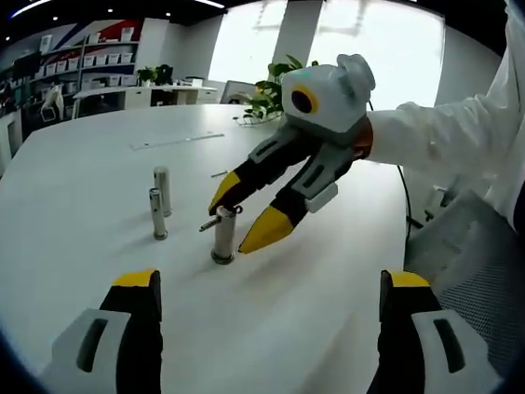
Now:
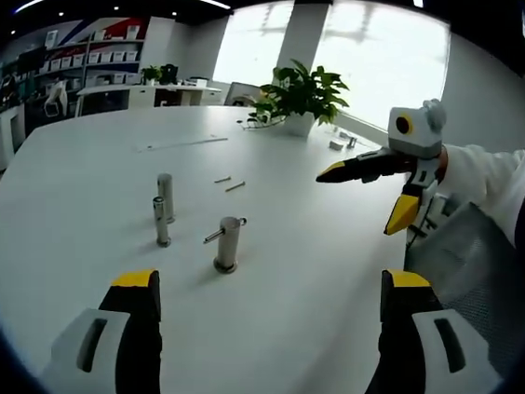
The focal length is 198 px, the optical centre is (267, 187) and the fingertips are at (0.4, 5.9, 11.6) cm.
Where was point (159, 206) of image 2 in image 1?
[155, 197]
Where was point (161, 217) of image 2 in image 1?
[157, 209]
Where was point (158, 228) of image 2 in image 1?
[155, 221]
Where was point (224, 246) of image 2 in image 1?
[221, 236]
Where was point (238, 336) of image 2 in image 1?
[238, 327]
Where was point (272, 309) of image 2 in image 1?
[271, 298]
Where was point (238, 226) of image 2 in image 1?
[234, 215]
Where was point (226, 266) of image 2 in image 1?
[224, 257]
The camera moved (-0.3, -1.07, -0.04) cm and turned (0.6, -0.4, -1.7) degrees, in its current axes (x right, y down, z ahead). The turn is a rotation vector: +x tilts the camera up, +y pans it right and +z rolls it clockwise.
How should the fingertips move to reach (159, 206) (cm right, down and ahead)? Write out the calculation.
Match in image 1: (155, 197)
Lens distortion: too large to triangulate
Depth ≈ 17.8 cm
Right of the camera ≈ -11.0 cm
Down from the camera ≈ 1.9 cm
From the fingertips = (right, down, depth) - fingertips = (-11.0, 1.9, 17.8) - (0.4, 5.9, 11.6) = (-11.4, -4.0, 6.2) cm
Is that point where the fingertips would close? no
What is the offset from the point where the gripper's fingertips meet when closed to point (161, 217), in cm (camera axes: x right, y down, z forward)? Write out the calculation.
Match in image 1: (157, 209)
Lens distortion: too large to triangulate
Depth ≈ 18.5 cm
Right of the camera ≈ -11.1 cm
Down from the camera ≈ 3.1 cm
From the fingertips = (right, down, depth) - fingertips = (-11.1, 3.1, 18.5) - (0.4, 5.9, 11.6) = (-11.5, -2.8, 6.9) cm
Is that point where the fingertips would close? no
